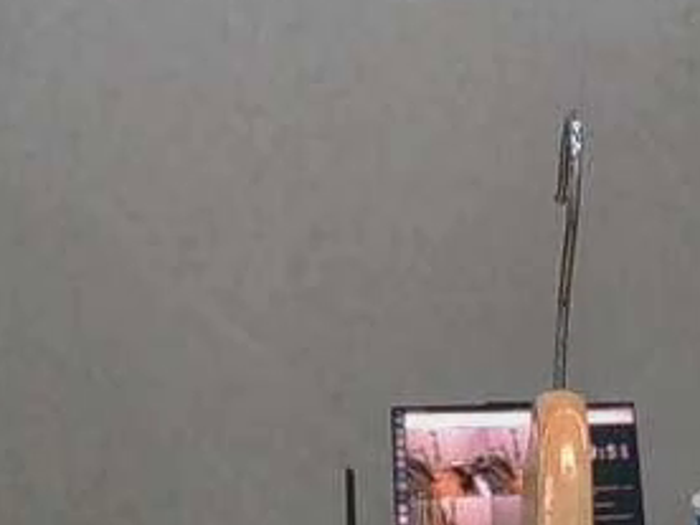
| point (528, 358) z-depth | 153.9 cm |
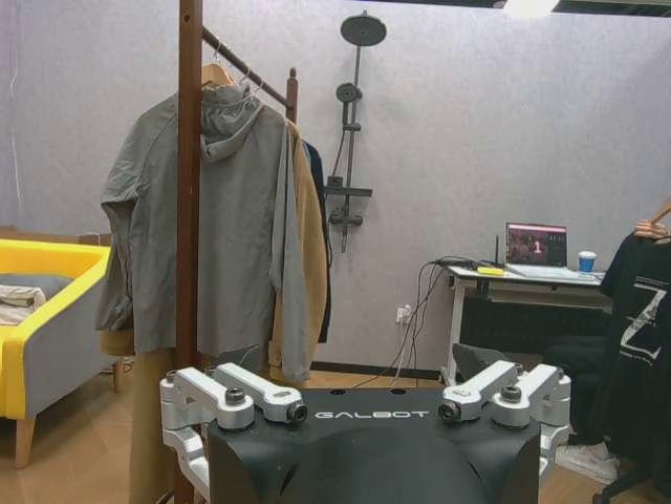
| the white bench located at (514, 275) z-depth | 203.1 cm |
